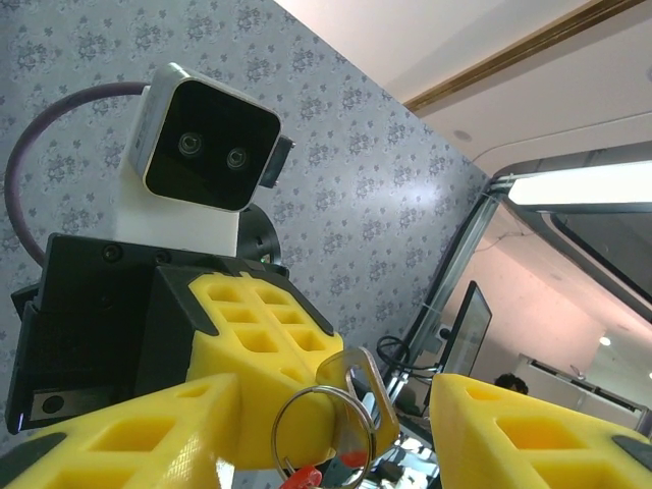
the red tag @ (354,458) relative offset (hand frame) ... Right 0.2 inches, down 0.4 inches, back 0.4 inches
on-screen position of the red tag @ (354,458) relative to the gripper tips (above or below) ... Below
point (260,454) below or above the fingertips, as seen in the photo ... Below
